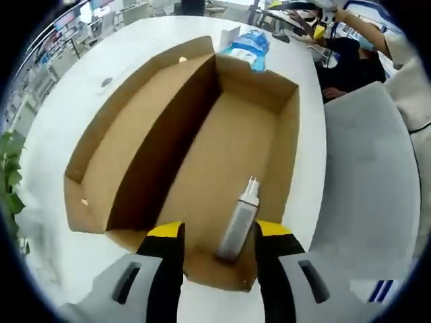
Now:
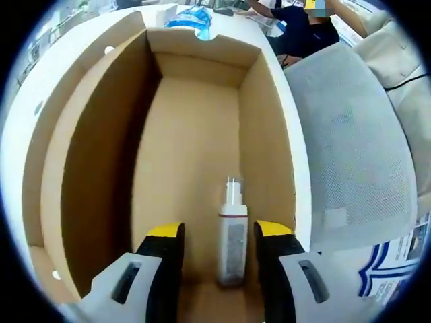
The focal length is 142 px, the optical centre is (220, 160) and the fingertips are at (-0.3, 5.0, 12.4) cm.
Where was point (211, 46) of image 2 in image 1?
[260, 78]
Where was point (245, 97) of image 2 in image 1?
[280, 123]
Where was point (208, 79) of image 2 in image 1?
[256, 102]
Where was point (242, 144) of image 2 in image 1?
[269, 157]
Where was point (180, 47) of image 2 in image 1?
[238, 72]
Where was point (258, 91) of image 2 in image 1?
[288, 121]
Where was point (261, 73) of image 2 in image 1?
[293, 107]
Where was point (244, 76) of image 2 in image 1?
[283, 105]
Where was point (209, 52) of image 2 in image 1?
[259, 82]
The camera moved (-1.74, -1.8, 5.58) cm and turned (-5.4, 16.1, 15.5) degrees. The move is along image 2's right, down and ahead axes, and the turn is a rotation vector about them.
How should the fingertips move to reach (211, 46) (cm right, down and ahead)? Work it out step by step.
In image 1: (260, 78)
Lens distortion: too large to triangulate
Depth by eye ≈ 13.7 cm
Right of the camera ≈ -1.2 cm
Down from the camera ≈ -14.3 cm
From the fingertips = (right, down, depth) - fingertips = (-1.2, -14.3, 13.7) - (-0.3, 5.0, 12.4) = (-0.9, -19.3, 1.3) cm
If I closed now, would that point be between the fingertips? no
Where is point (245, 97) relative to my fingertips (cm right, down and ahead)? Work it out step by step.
In image 1: (280, 123)
Lens distortion: too large to triangulate
Depth by eye ≈ 18.2 cm
Right of the camera ≈ 3.4 cm
Down from the camera ≈ -8.6 cm
From the fingertips = (right, down, depth) - fingertips = (3.4, -8.6, 18.2) - (-0.3, 5.0, 12.4) = (3.7, -13.6, 5.8) cm
If I closed now, would that point be between the fingertips? no
